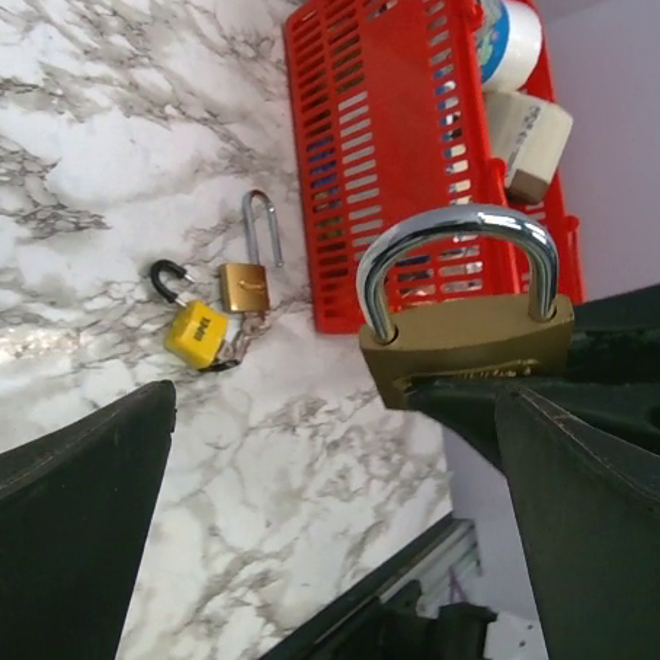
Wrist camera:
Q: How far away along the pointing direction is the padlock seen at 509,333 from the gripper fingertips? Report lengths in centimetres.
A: 2.5 cm
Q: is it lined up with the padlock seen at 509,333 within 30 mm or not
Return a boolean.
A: False
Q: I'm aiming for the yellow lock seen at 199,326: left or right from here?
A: Left
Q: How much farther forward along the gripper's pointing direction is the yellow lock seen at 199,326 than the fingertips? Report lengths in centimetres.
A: 21.2 cm
